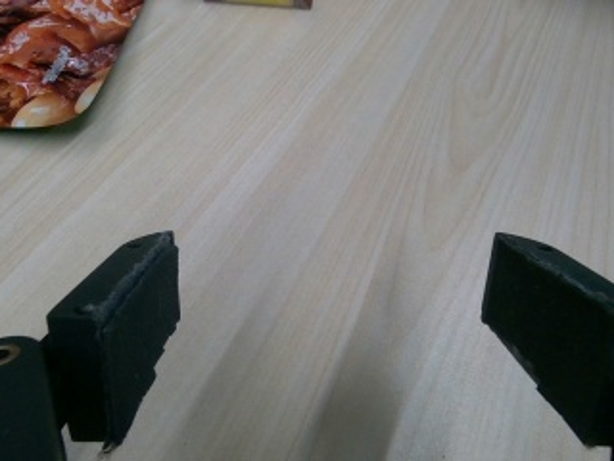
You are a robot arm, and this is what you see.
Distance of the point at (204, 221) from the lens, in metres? The point at (204, 221) lies at roughly 0.148m from the camera.
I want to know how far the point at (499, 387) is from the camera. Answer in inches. The point at (499, 387) has a depth from the camera of 5.1in.
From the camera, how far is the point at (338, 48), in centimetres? The point at (338, 48) has a depth from the camera of 20.9cm.
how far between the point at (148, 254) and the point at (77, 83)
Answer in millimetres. Going straight from the point at (148, 254) to the point at (77, 83) covers 122mm.
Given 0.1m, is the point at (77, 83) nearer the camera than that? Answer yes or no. No
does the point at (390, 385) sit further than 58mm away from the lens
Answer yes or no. Yes
